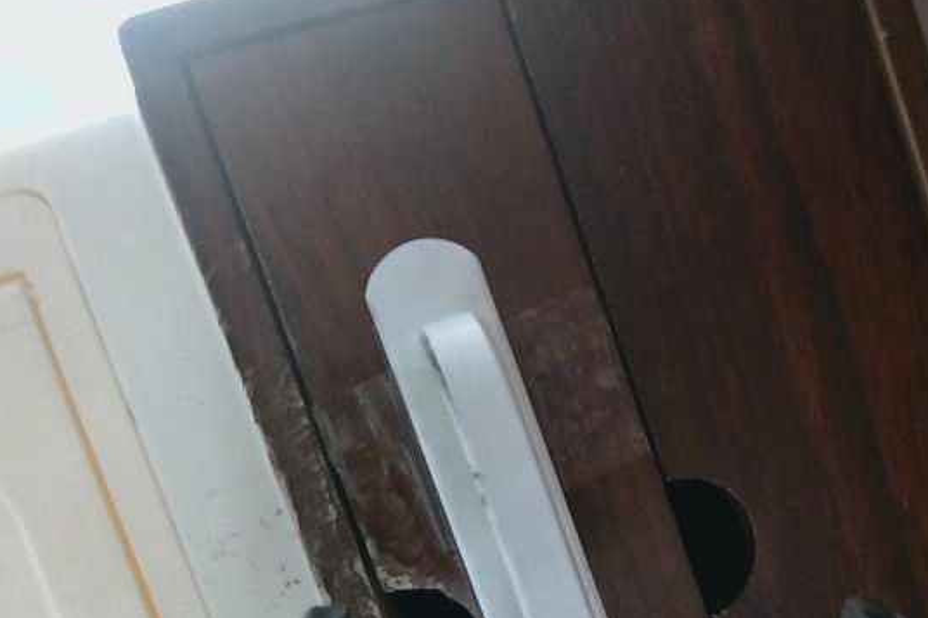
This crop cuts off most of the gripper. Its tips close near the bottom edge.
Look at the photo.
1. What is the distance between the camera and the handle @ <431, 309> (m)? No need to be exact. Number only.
0.20
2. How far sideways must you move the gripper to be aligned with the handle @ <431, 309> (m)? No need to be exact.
left: 0.04
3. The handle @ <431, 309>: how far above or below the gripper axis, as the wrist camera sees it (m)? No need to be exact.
up: 0.05
